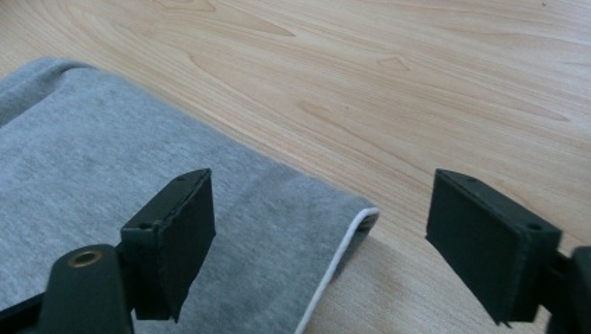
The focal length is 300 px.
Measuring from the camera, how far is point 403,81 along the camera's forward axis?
191mm

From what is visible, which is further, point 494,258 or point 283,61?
point 283,61

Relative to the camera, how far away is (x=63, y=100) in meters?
0.16

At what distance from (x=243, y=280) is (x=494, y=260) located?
0.251ft

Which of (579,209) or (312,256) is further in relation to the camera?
(579,209)

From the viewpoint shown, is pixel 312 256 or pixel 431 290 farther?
pixel 431 290

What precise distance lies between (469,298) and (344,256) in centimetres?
5.5

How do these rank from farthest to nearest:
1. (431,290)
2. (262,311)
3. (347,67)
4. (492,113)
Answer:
(347,67)
(492,113)
(431,290)
(262,311)

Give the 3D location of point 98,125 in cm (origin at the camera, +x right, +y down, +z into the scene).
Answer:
(-9.4, -2.0, 14.4)

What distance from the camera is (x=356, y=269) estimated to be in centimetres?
13.9

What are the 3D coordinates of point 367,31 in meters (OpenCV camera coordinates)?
(0.052, -0.097, 0.215)

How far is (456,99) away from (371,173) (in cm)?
7.5

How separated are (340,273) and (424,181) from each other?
0.07 metres

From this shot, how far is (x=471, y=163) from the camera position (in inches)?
6.32

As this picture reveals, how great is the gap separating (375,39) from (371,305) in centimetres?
17.1

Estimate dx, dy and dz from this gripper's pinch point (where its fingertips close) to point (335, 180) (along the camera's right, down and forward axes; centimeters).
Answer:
(1.3, -0.1, 4.9)

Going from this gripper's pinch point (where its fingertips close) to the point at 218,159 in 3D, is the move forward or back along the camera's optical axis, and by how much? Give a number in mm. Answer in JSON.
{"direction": "forward", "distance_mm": 21}

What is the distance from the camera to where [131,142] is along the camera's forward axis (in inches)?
5.36

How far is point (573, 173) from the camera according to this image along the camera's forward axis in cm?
15.5

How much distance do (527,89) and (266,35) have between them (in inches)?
6.80

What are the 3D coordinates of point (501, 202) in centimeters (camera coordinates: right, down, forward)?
(5.1, 0.9, 7.5)

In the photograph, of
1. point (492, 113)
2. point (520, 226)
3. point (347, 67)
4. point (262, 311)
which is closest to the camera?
point (520, 226)

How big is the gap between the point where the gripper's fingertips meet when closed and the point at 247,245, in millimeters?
34

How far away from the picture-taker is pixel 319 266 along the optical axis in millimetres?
106

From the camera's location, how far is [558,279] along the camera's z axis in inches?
2.41

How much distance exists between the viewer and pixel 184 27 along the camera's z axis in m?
0.23

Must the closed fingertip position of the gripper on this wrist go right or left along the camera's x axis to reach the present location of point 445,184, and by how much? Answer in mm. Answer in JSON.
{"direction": "right", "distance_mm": 36}
